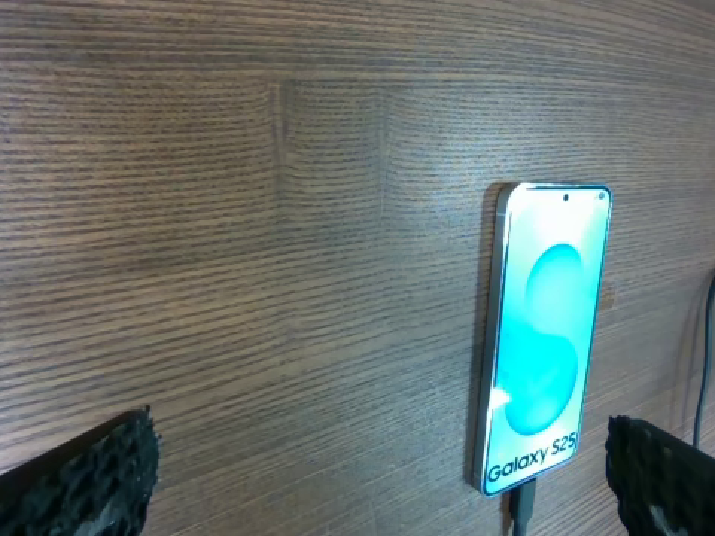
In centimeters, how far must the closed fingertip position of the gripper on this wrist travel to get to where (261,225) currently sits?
7.9

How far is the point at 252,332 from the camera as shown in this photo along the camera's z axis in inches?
6.03

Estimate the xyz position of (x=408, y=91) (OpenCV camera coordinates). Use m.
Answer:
(0.018, -0.060, 0.164)

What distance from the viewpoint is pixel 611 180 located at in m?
0.23

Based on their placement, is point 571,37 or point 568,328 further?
point 568,328

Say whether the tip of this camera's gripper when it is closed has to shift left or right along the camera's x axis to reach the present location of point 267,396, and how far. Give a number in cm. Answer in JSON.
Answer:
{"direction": "left", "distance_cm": 3.5}

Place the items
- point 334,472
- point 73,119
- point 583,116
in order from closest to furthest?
point 73,119 < point 334,472 < point 583,116

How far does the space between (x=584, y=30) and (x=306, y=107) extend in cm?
13.8

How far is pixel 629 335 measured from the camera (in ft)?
0.89

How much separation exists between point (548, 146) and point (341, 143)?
10.1cm

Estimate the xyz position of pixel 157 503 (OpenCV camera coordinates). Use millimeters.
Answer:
(-60, 71, 149)

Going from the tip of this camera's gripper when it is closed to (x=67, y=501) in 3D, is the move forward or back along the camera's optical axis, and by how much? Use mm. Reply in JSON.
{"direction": "back", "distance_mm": 22}

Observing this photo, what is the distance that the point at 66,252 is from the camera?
12.5 cm

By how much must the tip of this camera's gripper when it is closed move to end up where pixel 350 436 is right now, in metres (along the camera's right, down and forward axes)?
(-0.008, 0.029, 0.086)

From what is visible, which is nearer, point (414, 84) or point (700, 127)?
point (414, 84)

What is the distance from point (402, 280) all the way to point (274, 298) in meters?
0.05

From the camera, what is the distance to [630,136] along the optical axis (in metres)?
0.23

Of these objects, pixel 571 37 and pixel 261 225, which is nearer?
pixel 261 225

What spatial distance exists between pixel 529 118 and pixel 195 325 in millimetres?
151

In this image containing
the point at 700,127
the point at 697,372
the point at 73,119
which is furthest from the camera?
the point at 697,372

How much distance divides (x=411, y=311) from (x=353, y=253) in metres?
0.04

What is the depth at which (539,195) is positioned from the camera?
0.20m

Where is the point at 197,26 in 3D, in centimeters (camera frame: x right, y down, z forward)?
(-4.2, -6.3, 12.9)

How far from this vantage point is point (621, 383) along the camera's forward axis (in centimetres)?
27.7

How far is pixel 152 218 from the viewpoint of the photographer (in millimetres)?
133

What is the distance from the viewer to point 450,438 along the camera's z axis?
0.21 meters

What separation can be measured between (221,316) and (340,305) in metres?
0.04
